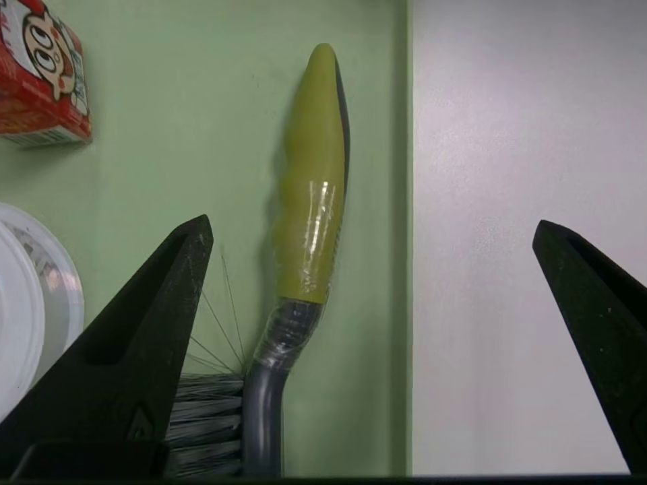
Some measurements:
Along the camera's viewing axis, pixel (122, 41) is 20.5 cm out.
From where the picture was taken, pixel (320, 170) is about 17.8 cm away.
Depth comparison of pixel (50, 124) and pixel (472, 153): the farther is pixel (472, 153).
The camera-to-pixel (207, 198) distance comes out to 20.2 cm.
